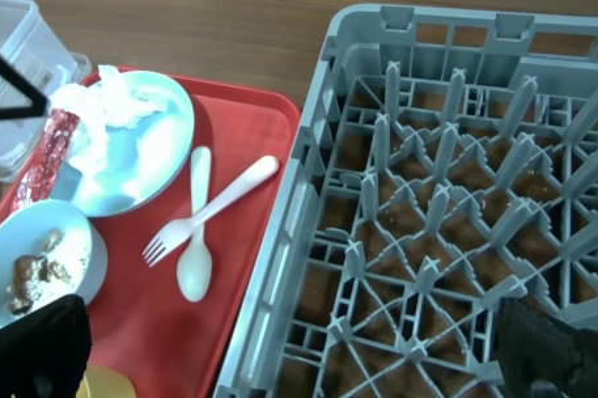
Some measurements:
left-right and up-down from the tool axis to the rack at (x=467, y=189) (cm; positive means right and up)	15.5, -10.8
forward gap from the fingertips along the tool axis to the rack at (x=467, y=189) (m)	0.263
